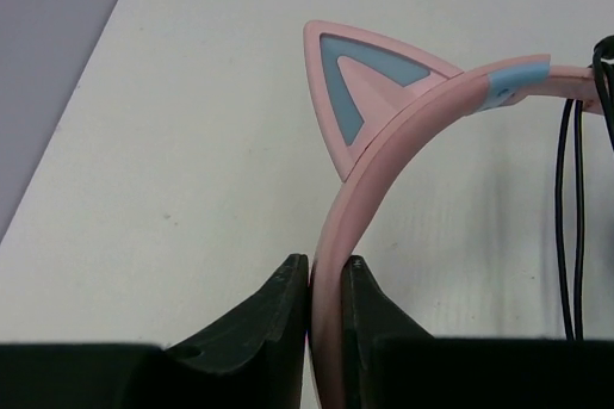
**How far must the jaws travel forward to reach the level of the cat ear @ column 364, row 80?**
4.1 cm

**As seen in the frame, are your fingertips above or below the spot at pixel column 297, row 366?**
Above

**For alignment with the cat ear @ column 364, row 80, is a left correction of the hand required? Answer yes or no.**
No

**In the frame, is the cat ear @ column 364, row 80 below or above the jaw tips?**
Above

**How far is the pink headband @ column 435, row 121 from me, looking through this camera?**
14.3 cm

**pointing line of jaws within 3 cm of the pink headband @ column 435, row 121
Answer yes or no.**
No

